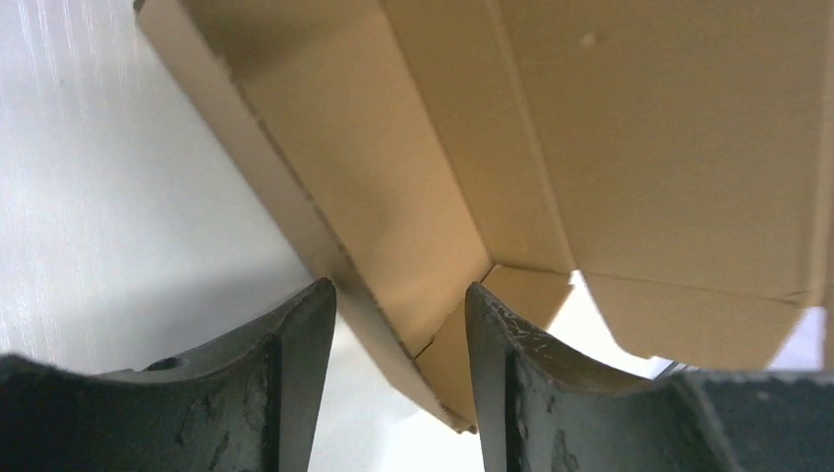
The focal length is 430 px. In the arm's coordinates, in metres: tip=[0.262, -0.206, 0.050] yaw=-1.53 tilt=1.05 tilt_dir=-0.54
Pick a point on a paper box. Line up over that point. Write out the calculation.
Paper box: at (550, 138)
Where the gripper would land: (338, 275)
Offset right in the picture ≈ 0.050 m
Offset up in the picture ≈ 0.055 m
Picture right, in the arm's axes = (cos(yaw), sin(yaw)) = (cos(-1.53), sin(-1.53)) = (0.041, -0.999)
Picture up, in the arm's axes = (-sin(yaw), cos(yaw)) = (0.999, 0.041)
Move = offset right · picture right + offset up · picture up = 0.050 · (0.041, -0.999) + 0.055 · (0.999, 0.041) = (0.057, -0.048) m
New position = tip + move = (0.262, -0.206) + (0.057, -0.048) = (0.319, -0.254) m
Distance to move = √(0.057² + (-0.048)²) = 0.075 m
Already lined up (within 0.02 m)? 0.075 ≥ 0.02, so no
